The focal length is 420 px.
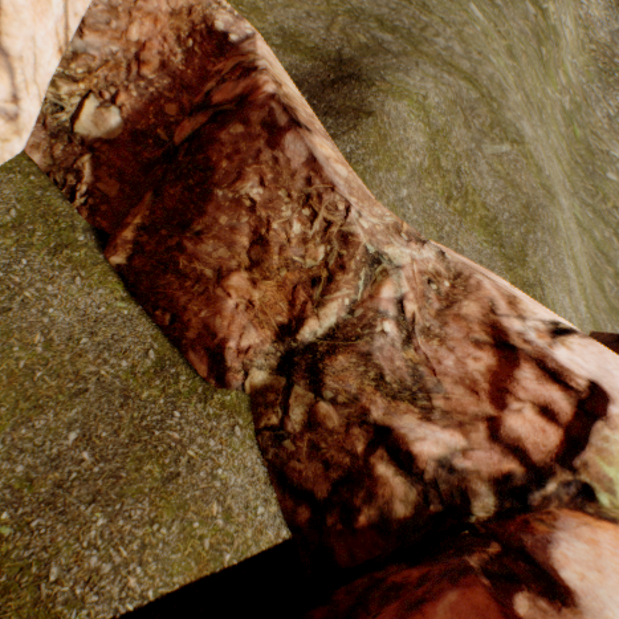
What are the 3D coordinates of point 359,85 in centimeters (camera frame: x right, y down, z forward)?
(116, -505, 974)

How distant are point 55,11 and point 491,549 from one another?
9542mm

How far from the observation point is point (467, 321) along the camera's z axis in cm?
595

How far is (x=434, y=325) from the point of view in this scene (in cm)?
592

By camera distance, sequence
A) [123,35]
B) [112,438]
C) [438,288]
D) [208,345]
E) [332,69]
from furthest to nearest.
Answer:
[332,69] → [123,35] → [438,288] → [208,345] → [112,438]

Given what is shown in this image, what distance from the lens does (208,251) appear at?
5.83 meters

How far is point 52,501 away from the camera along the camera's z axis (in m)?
4.22

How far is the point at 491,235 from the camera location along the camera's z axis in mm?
9431

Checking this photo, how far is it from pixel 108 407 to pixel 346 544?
3.08 metres

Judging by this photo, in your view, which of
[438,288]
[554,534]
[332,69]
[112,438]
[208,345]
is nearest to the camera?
[554,534]

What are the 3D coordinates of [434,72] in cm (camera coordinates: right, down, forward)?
(333, -627, 1133)

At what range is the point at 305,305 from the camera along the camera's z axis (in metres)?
5.70

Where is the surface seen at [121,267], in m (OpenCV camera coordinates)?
(-2.61, -0.58, 6.05)

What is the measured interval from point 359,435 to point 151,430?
2.38 metres

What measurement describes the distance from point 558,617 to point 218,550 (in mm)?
3002

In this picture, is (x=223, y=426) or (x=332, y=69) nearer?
(x=223, y=426)

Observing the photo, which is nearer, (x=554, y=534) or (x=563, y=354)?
(x=554, y=534)

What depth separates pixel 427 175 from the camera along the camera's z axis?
920 cm

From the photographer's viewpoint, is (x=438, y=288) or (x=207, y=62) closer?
(x=438, y=288)

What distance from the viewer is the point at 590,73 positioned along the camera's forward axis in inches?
1266

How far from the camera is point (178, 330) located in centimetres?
564

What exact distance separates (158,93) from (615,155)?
28202 millimetres

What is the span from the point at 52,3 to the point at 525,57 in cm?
2109
